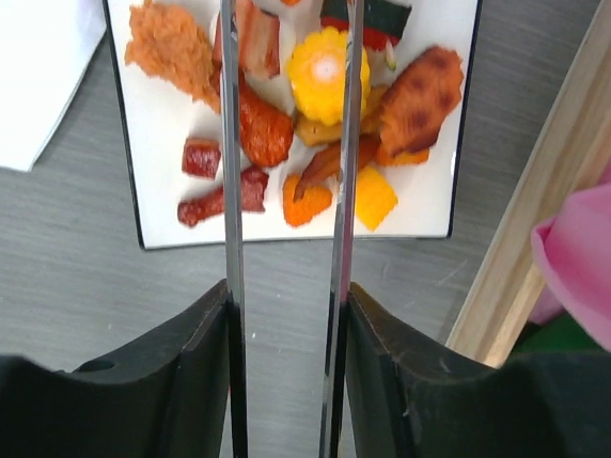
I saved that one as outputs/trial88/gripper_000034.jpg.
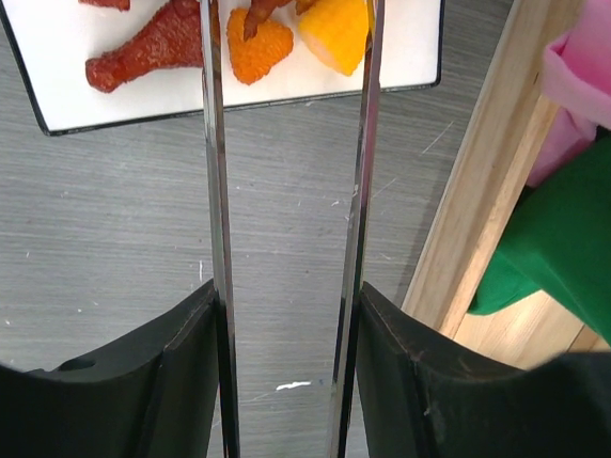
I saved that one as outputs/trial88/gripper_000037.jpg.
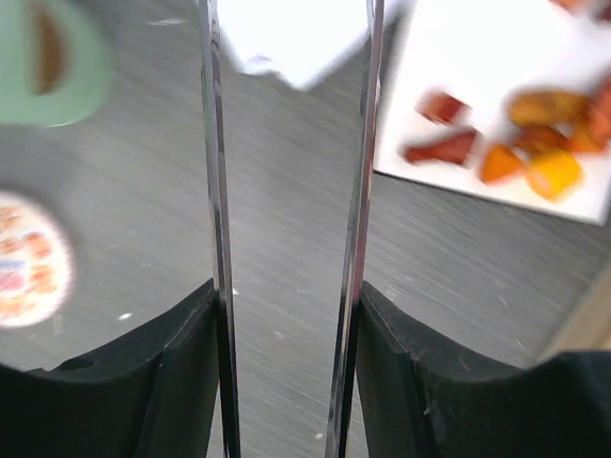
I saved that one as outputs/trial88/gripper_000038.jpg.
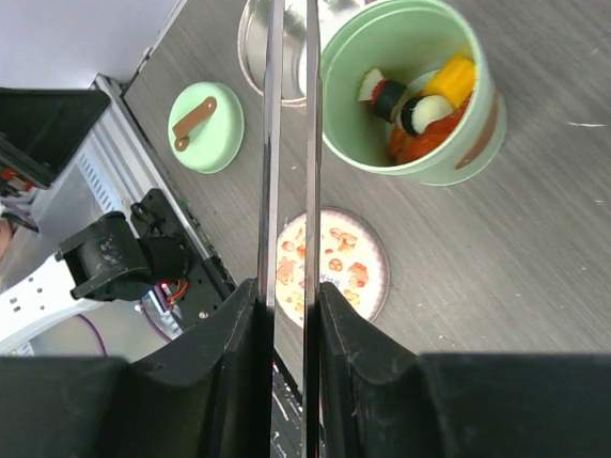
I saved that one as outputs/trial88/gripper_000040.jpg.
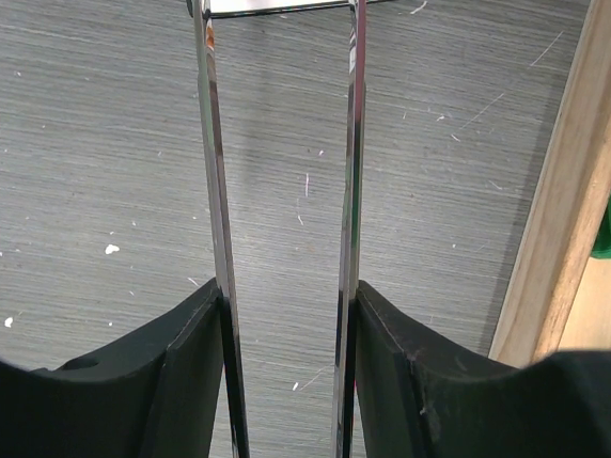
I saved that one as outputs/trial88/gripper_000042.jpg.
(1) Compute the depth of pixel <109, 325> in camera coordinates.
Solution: 32.6 cm.
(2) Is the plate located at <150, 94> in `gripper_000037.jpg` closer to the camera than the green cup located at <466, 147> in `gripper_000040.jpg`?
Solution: Yes.
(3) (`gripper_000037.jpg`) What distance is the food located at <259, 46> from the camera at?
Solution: 20.4 cm.
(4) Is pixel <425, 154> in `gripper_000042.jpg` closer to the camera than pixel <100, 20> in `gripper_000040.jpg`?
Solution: Yes.
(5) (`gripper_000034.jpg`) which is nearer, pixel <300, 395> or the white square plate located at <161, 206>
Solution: The white square plate located at <161, 206>.
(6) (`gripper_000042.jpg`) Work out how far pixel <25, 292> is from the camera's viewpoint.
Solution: 31.4 cm.
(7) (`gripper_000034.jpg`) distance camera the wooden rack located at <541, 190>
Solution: 28.7 cm.
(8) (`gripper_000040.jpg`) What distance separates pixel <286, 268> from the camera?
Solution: 46.1 cm.
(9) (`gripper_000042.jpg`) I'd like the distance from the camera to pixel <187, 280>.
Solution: 31.9 cm.
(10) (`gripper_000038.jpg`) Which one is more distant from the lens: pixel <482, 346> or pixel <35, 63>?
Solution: Pixel <482, 346>.
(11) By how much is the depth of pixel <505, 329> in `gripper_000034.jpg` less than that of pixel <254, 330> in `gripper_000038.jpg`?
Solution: 11.1 cm.
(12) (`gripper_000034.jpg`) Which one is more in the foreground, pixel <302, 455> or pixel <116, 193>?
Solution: Pixel <116, 193>.
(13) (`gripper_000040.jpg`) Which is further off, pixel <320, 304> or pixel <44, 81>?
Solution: Pixel <44, 81>.
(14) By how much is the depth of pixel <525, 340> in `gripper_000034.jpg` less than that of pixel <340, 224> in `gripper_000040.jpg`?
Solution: 8.9 cm.
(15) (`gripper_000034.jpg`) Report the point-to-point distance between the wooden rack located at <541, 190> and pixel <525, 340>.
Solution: 12.8 cm.
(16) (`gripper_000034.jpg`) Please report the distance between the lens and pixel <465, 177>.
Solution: 30.8 cm.
